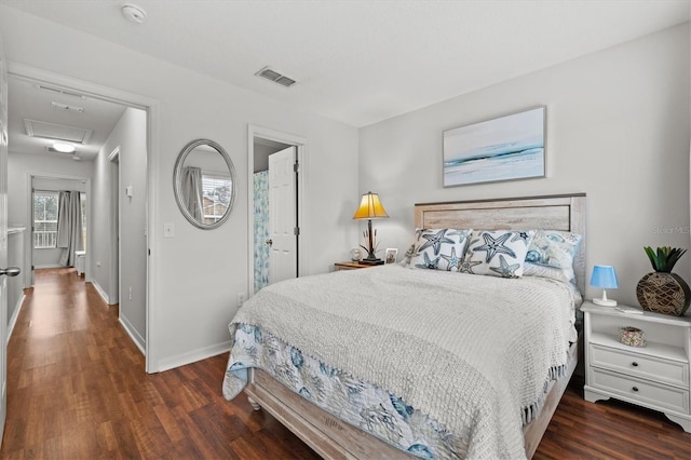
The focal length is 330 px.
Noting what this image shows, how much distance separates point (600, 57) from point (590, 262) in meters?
1.52

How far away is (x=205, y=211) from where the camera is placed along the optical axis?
9.39 feet

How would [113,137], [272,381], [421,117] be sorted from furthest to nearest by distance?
[113,137] > [421,117] > [272,381]

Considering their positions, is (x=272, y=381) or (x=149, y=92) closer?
(x=272, y=381)

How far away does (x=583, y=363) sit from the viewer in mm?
2451

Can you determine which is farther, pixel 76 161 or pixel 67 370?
pixel 76 161

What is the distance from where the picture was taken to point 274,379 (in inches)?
70.4

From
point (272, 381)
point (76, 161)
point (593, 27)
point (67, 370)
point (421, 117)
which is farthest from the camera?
point (76, 161)

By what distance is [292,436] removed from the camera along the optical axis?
1762mm

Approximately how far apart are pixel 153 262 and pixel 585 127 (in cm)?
348

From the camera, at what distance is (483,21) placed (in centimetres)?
212

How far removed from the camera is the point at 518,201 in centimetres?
279

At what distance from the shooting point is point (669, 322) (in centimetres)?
188

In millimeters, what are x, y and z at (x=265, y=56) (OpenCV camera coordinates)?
(-621, -1338, 2547)

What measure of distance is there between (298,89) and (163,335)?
2449mm

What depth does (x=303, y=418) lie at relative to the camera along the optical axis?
1.60m

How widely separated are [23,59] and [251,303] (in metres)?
2.05

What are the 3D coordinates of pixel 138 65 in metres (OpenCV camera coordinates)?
(-1.55, -1.23, 2.47)

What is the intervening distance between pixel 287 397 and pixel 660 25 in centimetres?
326

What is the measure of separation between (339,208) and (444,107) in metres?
1.62

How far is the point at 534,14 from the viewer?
205cm

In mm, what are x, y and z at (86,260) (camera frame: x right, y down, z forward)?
(-5138, 611, 6555)
